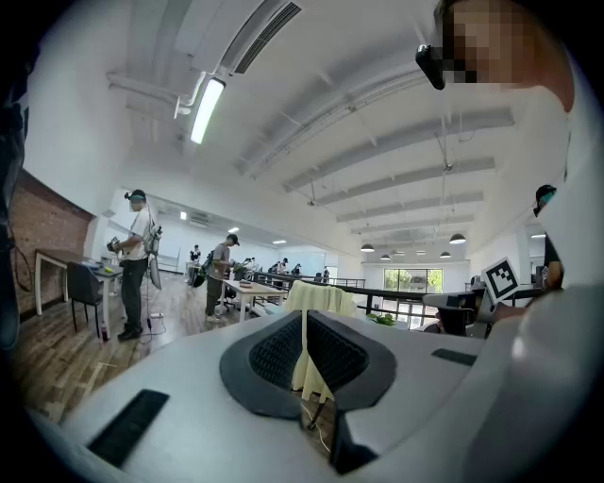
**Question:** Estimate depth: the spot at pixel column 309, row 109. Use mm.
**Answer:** 1755 mm

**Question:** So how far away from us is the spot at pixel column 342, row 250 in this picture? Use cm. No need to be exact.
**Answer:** 666 cm

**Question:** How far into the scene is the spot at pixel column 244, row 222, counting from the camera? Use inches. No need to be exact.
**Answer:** 139 in

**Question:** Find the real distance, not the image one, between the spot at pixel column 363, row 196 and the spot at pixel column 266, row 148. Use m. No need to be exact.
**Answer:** 3.46 m

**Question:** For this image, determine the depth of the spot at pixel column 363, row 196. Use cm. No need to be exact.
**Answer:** 457 cm

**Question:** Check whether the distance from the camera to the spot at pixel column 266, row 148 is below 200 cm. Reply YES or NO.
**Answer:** NO

